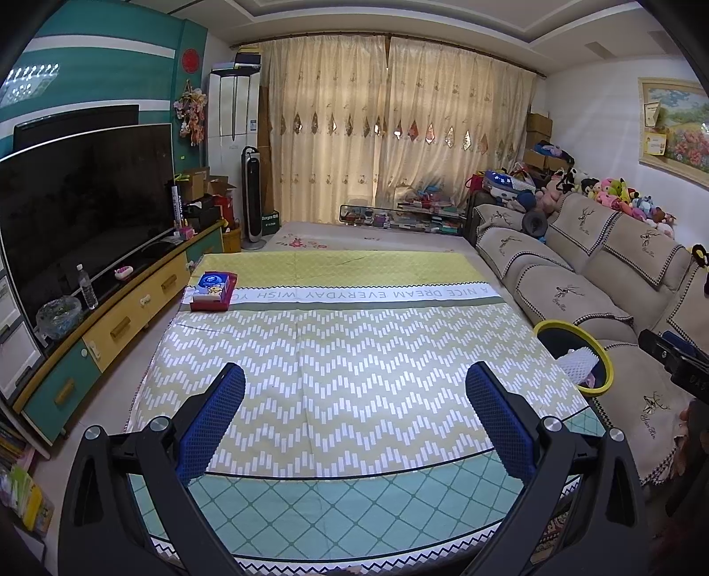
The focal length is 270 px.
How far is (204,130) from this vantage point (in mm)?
1904

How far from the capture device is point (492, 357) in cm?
35.2

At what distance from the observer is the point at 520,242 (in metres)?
1.644

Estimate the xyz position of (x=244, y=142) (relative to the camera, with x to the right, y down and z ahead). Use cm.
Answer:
(-102.1, -142.9, 215.9)

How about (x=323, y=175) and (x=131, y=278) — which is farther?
(x=323, y=175)

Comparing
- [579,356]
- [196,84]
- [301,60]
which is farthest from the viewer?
[301,60]

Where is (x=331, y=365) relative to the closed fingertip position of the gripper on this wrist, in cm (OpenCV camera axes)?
(-2.5, 5.7, 20.1)

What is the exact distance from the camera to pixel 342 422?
260 mm

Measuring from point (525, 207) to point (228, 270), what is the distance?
2.414m

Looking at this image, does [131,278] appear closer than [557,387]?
No

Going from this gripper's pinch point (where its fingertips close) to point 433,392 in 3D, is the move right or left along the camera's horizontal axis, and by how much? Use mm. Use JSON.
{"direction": "right", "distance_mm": 98}

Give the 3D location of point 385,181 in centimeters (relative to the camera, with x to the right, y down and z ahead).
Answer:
(37.0, -121.1, 280.1)

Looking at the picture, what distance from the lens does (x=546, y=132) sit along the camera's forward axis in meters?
1.979

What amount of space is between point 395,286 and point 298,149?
2.628 metres

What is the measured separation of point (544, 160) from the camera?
73.08 inches

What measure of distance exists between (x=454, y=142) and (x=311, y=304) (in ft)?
9.210

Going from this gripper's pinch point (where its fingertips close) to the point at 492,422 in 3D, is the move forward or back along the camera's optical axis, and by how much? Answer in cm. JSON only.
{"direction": "back", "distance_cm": 5.1}

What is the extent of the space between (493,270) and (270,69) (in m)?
2.942

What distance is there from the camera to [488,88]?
2004mm

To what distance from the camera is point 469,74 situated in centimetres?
196.4

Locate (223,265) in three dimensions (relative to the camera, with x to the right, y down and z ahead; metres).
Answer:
(-0.258, -0.054, 0.506)

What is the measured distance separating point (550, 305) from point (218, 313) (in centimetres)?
141.9

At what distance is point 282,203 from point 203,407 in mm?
3060

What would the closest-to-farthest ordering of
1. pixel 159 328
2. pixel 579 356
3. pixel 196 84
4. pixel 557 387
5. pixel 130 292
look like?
pixel 557 387 < pixel 579 356 < pixel 130 292 < pixel 159 328 < pixel 196 84

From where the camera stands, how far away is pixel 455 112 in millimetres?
2240

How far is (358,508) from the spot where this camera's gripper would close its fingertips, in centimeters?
15.8

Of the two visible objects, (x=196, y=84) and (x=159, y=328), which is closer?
(x=159, y=328)
